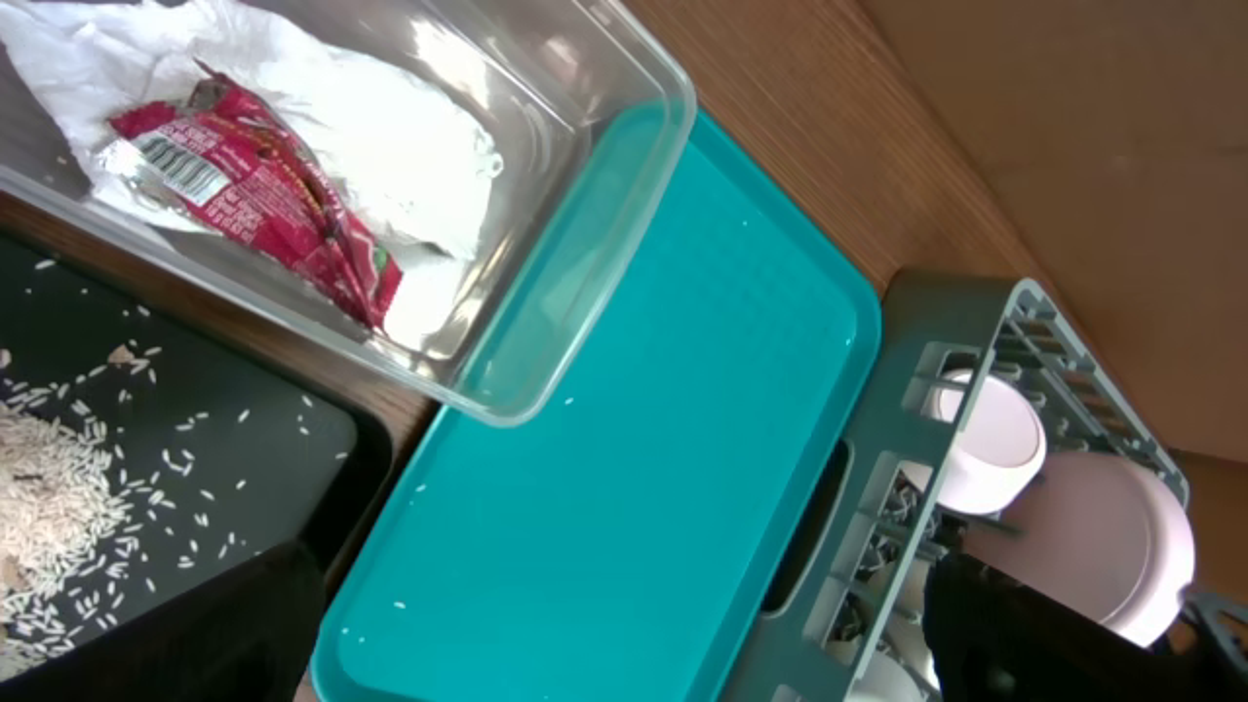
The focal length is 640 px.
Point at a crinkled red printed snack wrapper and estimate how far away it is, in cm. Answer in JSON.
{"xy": [240, 174], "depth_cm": 25.0}
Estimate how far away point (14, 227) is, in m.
0.255
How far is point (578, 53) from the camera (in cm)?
31.5
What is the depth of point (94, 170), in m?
0.223
